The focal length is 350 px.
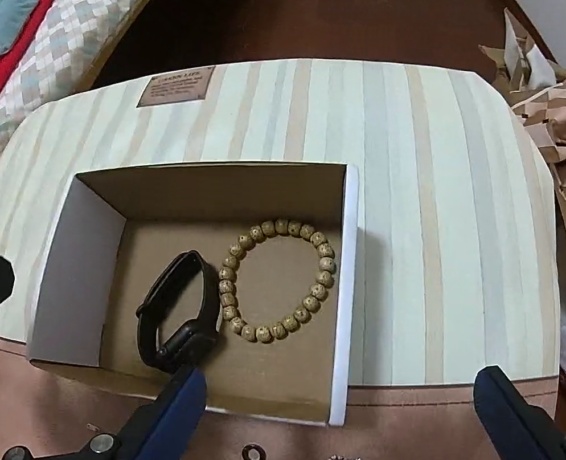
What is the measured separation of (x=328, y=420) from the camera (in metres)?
0.126

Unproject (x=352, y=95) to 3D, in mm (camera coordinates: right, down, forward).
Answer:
(54, -113, 275)

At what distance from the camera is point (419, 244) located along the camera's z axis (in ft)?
0.711

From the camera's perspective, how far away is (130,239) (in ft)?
0.830

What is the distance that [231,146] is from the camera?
27.4cm

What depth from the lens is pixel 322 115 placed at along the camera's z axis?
27.1cm

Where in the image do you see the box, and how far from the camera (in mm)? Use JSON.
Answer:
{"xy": [57, 284], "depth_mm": 186}

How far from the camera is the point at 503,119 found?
0.237 metres

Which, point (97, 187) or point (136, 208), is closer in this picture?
point (97, 187)

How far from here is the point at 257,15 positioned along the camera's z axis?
1105 mm

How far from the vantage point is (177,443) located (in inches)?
3.21

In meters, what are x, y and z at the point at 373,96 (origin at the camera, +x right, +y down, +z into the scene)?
(0.071, -0.112, 0.271)

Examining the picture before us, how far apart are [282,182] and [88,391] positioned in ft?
0.676

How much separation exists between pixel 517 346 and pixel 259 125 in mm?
251

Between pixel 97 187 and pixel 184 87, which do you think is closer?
pixel 97 187

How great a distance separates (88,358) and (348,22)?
1.174 metres

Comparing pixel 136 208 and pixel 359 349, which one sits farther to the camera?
pixel 136 208

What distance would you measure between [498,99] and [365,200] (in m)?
0.157
